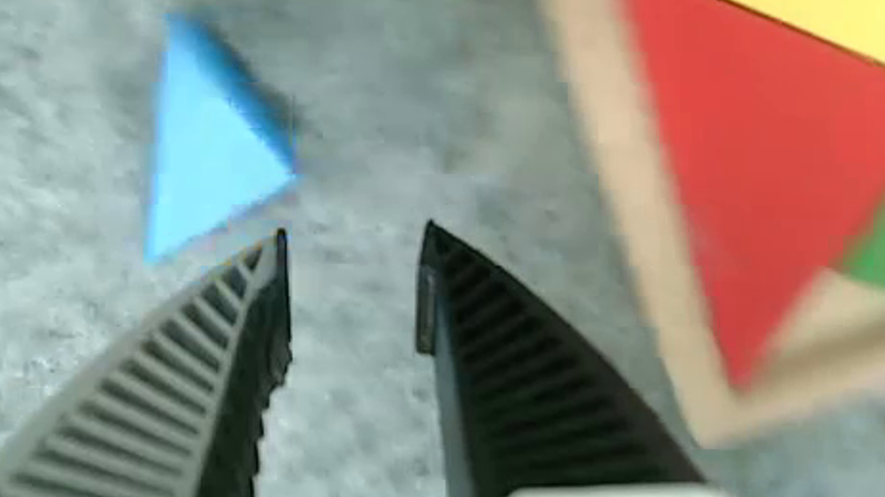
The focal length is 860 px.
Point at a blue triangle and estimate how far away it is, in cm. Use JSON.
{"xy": [207, 138], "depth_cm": 14.4}
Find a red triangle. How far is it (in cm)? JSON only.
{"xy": [748, 144], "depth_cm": 15.0}
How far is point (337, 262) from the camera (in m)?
0.171
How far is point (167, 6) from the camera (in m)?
0.145
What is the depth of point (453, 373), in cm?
9.9
